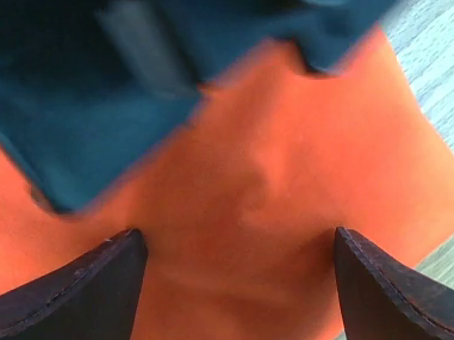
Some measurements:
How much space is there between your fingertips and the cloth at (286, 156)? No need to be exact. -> The cloth sits 3 centimetres from the gripper's fingertips.
